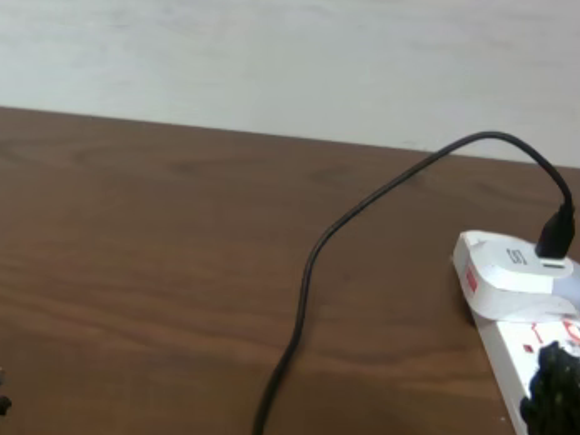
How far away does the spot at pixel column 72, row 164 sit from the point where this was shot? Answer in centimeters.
51.2 cm
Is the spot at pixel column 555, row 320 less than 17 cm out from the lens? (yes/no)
No
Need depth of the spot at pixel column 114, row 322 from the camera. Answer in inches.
13.3 in
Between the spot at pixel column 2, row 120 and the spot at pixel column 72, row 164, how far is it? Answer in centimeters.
14.7 cm
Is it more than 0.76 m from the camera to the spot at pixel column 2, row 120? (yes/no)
No
